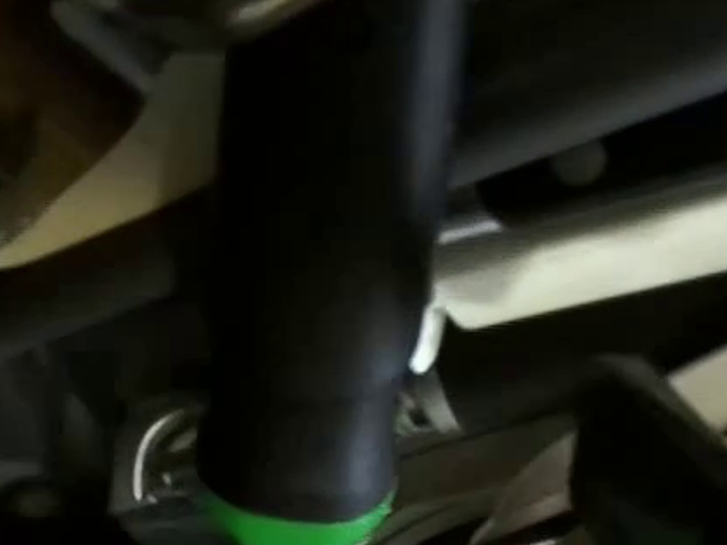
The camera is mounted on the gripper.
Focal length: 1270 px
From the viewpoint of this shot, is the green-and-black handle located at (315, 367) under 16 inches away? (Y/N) Y.
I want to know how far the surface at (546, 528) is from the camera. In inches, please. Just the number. 9.0
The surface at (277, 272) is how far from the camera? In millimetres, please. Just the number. 164
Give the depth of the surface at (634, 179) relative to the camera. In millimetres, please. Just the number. 180
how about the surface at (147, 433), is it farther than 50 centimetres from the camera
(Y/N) N.
